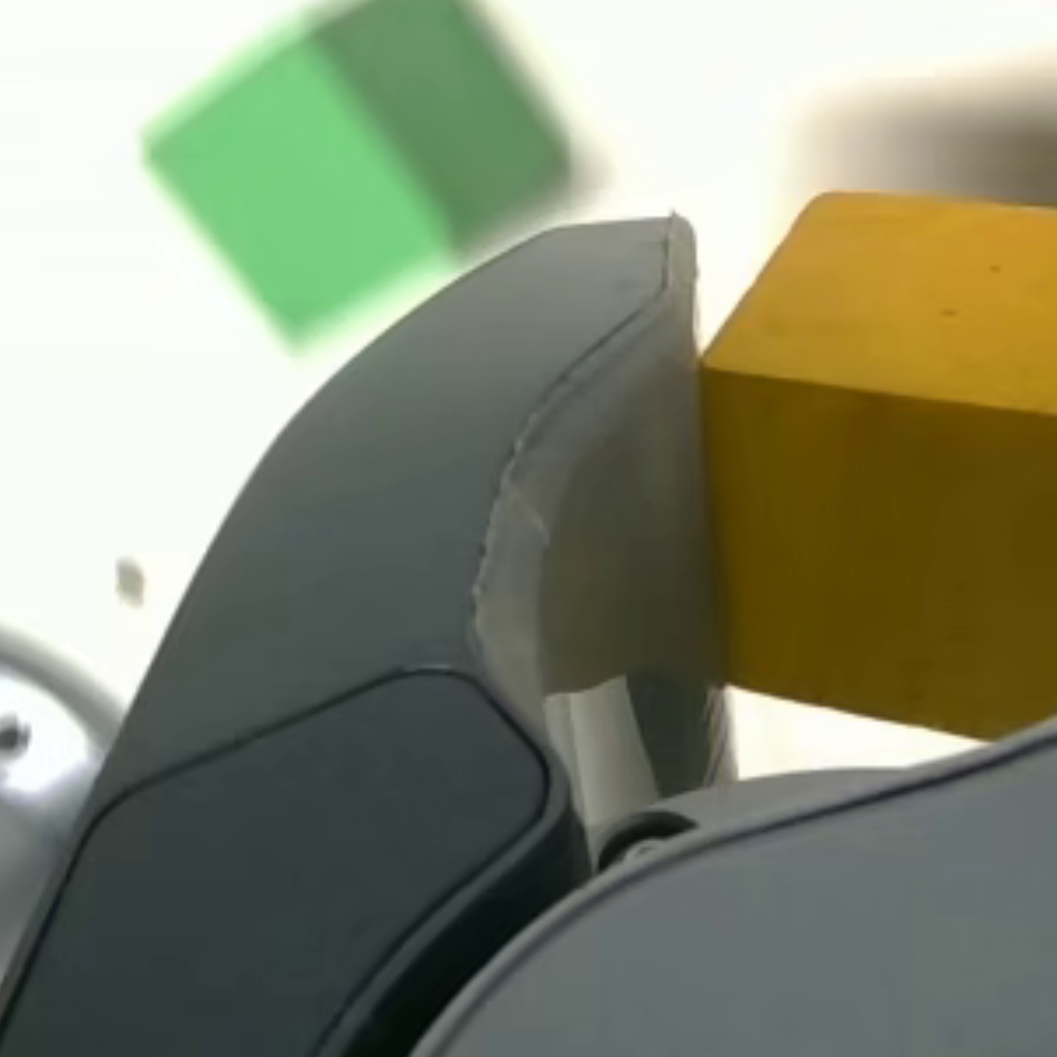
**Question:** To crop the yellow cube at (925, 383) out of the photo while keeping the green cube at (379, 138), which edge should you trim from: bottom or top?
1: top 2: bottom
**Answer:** 2: bottom

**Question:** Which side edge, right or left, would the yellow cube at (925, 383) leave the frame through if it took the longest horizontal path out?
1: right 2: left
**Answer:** 2: left

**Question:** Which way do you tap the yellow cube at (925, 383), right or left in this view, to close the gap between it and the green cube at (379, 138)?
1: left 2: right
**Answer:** 1: left

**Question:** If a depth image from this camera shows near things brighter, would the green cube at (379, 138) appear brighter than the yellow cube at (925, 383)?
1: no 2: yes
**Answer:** 1: no

